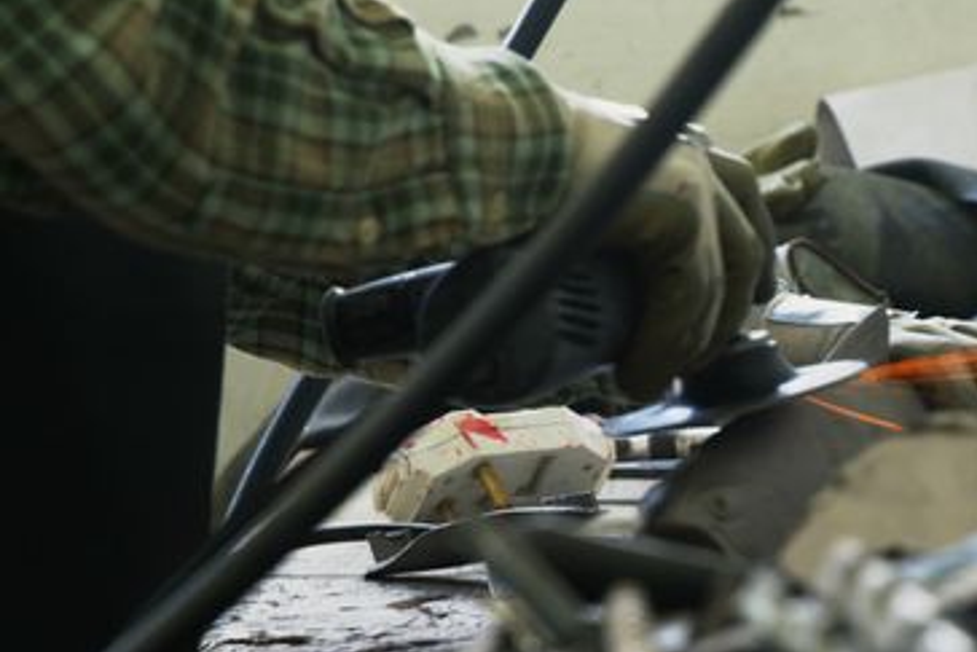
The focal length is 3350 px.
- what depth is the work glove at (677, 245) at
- Roughly 66.5 in from the viewpoint.
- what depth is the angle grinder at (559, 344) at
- Roughly 65.8 in from the viewpoint.
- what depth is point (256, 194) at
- Roughly 62.4 in from the viewpoint.
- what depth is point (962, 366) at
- Roughly 86.4 in from the viewpoint.
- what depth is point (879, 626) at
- Roughly 43.9 in from the viewpoint.
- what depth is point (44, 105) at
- Roughly 59.2 in from the viewpoint.
